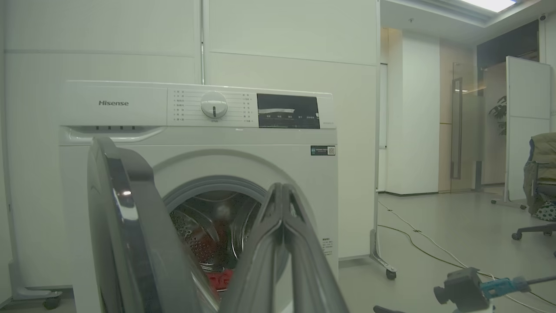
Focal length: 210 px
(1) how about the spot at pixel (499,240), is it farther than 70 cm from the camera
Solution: yes
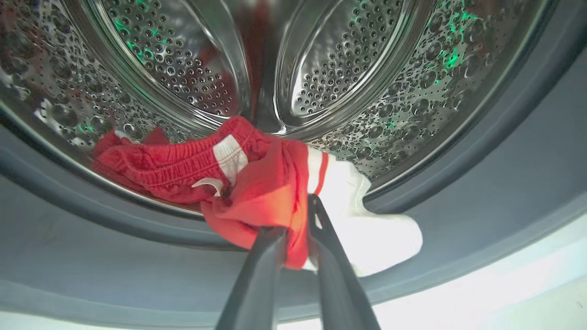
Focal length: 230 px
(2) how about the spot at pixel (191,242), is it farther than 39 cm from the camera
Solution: no
